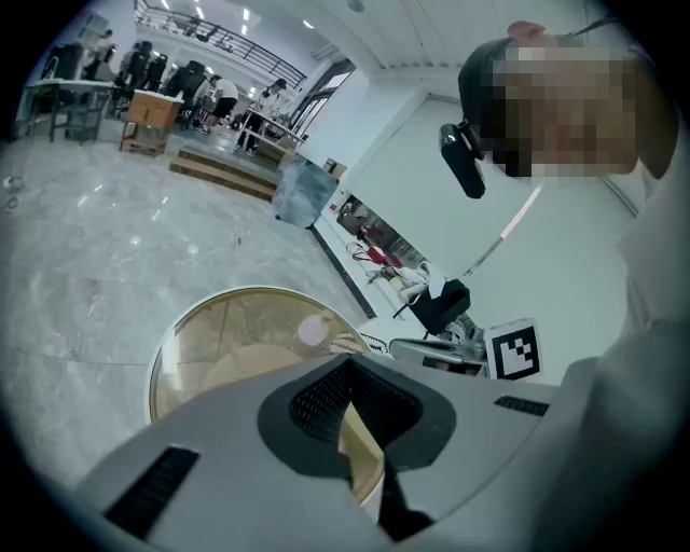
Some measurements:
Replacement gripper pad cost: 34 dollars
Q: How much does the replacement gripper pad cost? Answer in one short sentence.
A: The replacement gripper pad costs 34 dollars.
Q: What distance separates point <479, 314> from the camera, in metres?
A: Approximately 1.13 m.
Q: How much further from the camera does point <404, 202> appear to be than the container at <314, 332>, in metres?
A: Approximately 1.18 m.
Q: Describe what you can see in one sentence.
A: A grey gripper with dark textured pads is in front of a round, yellowish transparent object, with a person whose face is pixelated close by on the right and people among desks and chairs in the background.
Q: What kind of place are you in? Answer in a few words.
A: A large indoor workshop or office
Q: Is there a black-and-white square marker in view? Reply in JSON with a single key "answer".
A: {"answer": "yes"}
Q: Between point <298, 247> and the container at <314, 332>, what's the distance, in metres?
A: Approximately 1.42 m.
